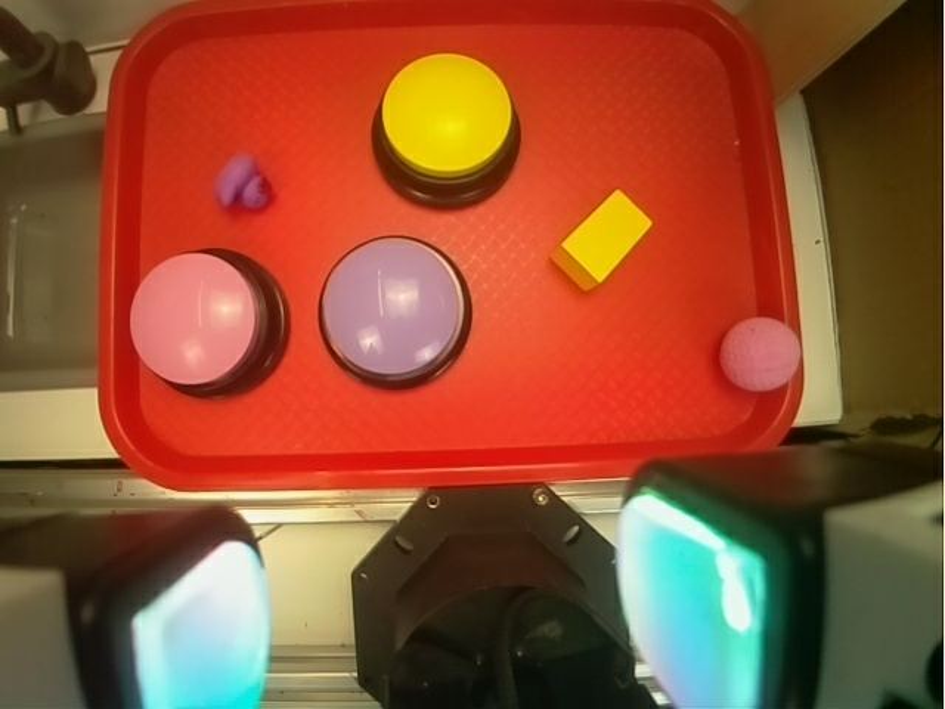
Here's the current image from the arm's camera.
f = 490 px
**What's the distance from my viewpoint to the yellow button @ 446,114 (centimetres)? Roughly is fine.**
25

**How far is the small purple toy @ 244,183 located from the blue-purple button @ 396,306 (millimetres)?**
116

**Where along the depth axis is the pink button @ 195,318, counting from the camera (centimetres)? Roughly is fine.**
24

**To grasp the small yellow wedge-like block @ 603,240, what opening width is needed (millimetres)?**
30

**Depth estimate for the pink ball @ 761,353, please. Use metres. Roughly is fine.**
0.25

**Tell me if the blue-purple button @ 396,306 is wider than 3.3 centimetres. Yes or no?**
Yes

